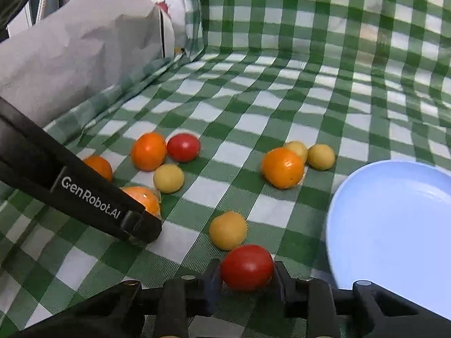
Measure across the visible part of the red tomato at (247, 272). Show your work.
Real span: about 2.4 cm
Opposite edges: (247, 244), (247, 291)
Span in the image = 291 - 244 = 47 px
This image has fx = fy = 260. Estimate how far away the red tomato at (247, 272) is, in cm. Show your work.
Distance = focal length * real span / span in the image = 260 * 2.4 / 47 = 13.3 cm
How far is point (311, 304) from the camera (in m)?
0.078
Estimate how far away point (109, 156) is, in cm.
26.1
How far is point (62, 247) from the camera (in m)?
0.179
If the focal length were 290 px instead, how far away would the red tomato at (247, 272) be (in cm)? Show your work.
Distance = focal length * real span / span in the image = 290 * 2.4 / 47 = 14.8 cm
